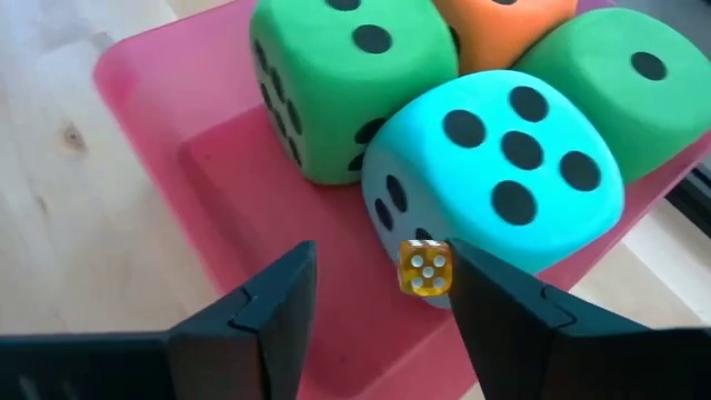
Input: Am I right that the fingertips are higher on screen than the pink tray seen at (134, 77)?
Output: no
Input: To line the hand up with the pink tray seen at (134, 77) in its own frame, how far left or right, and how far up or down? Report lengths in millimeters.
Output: left: 106 mm, then up: 50 mm
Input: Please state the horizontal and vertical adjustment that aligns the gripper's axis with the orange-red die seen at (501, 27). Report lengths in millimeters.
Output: right: 58 mm, then up: 71 mm
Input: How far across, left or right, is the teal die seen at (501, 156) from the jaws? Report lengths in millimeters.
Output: right: 44 mm
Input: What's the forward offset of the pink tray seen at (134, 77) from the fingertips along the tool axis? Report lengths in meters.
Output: 0.070 m
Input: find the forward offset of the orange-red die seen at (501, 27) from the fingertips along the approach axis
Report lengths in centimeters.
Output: 8.8 cm
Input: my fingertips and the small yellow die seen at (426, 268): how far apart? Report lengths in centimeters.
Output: 1.2 cm
